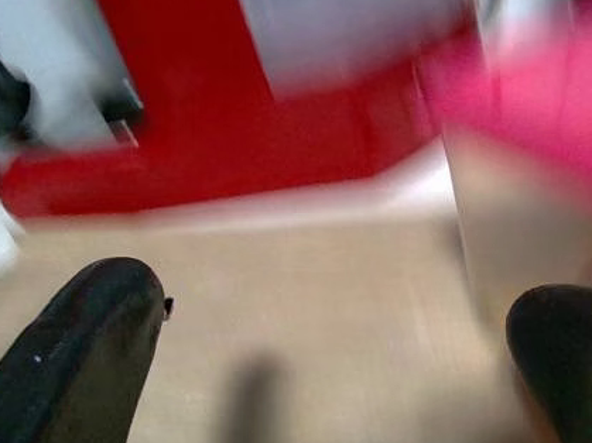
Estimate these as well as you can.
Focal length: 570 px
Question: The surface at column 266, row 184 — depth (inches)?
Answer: 9.6

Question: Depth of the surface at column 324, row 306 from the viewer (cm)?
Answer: 16.1

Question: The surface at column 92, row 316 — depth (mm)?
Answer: 75

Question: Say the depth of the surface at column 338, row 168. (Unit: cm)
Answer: 22.9

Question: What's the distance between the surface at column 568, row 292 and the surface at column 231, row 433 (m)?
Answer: 0.079

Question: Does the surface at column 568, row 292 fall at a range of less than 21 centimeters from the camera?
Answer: Yep.

